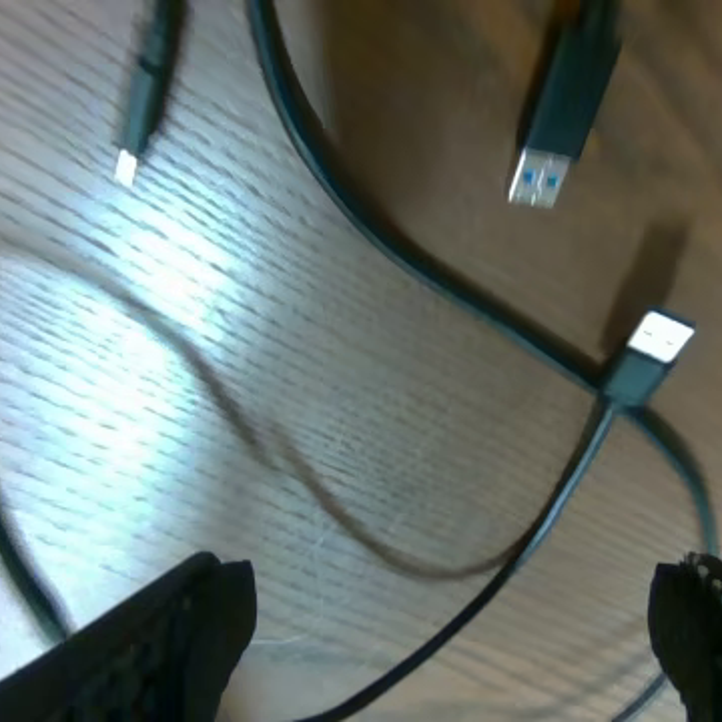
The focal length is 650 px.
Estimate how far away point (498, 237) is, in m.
0.164
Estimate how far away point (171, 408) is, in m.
0.174
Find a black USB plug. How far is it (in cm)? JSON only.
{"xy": [586, 47], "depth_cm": 13.9}
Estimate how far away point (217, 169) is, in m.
0.146
